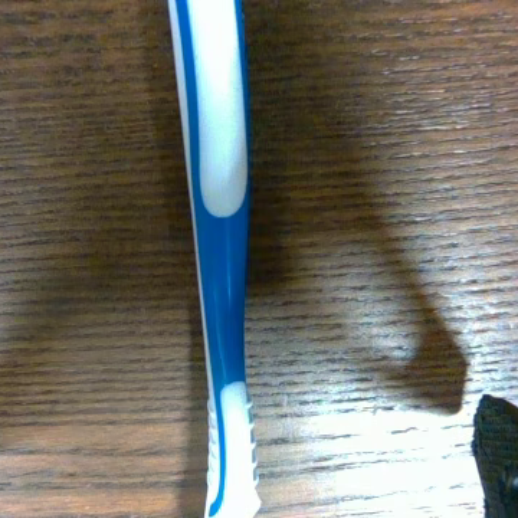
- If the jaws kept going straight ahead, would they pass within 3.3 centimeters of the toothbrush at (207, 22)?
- No
